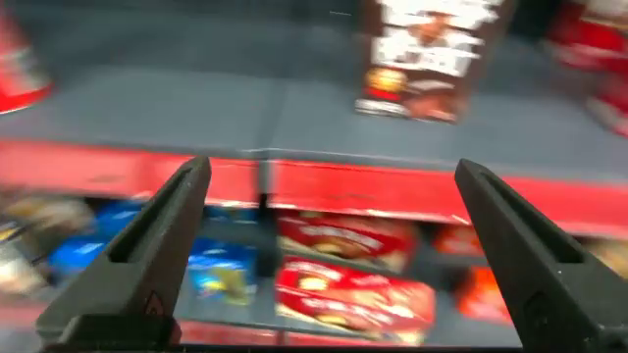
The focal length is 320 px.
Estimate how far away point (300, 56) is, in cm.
38.5
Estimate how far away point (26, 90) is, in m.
0.314
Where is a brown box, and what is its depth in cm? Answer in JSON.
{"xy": [433, 35], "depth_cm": 24.1}
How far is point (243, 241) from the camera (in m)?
0.663
